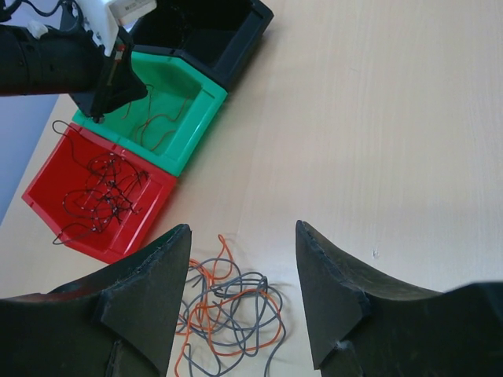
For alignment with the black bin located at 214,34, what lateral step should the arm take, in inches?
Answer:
left by 2.0
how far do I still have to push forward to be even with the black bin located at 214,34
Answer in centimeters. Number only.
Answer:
40.0
